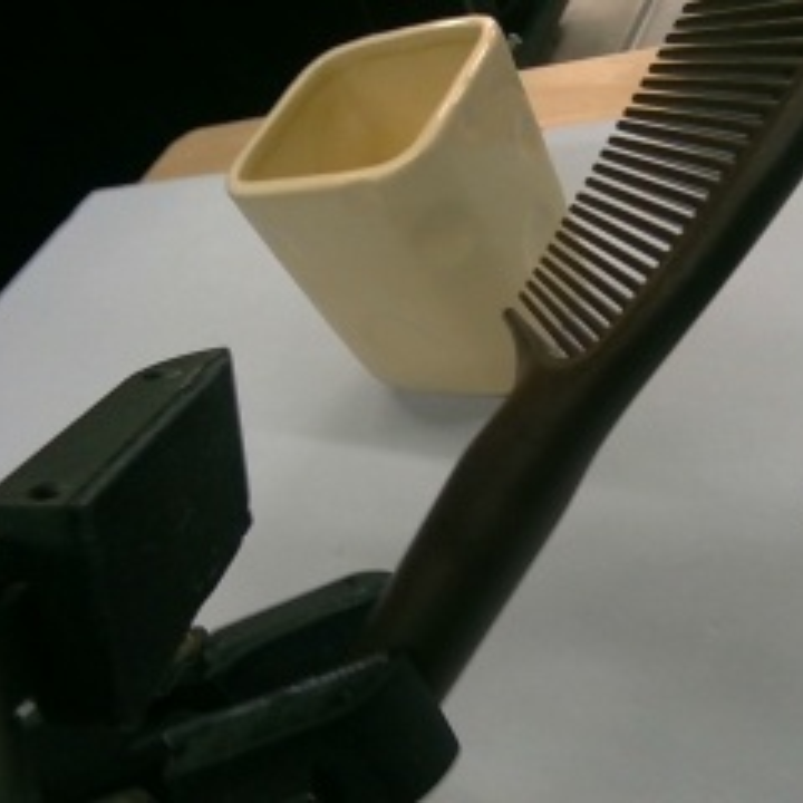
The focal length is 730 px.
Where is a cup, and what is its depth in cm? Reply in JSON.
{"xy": [389, 182], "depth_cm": 20.2}
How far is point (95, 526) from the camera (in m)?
0.069
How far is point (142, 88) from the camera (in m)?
1.272
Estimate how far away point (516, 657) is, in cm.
22.0
